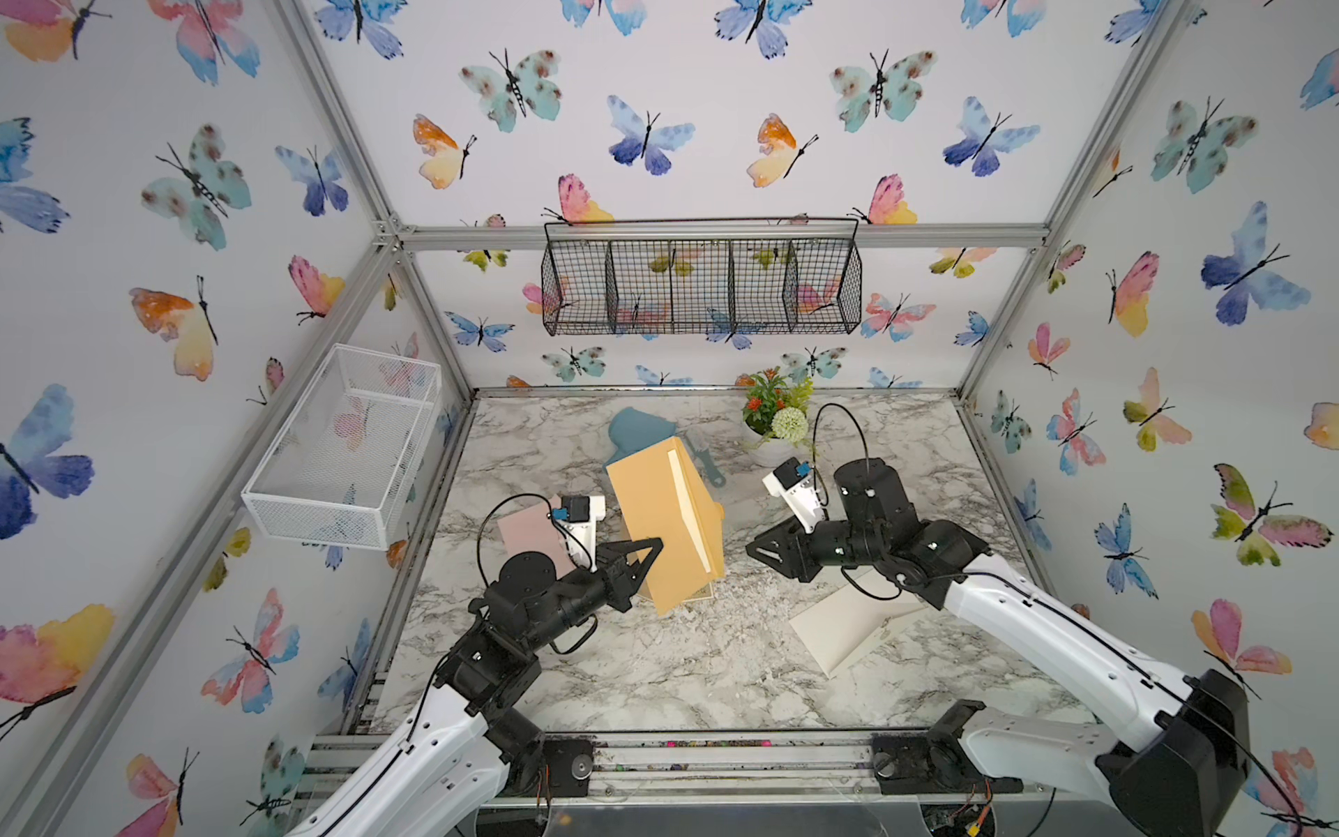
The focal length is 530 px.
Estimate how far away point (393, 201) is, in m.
0.925
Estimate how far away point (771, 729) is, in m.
0.785
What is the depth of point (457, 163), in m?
0.875
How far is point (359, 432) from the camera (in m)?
0.912
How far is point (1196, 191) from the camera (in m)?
0.695
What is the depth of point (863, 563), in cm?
62.9
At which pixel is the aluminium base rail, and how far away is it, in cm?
(648, 768), 76.7 cm
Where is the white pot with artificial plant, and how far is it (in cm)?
(775, 425), 96.6 cm
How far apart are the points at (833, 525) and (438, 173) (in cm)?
85.5
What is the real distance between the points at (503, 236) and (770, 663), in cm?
87.8
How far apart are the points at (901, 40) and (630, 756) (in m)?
1.109
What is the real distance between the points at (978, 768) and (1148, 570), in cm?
41.6
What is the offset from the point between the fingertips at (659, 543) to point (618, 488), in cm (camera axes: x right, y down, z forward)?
-5.0, -7.7, -4.1
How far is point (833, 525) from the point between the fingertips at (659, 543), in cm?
22.8
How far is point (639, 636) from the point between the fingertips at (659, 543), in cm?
26.0
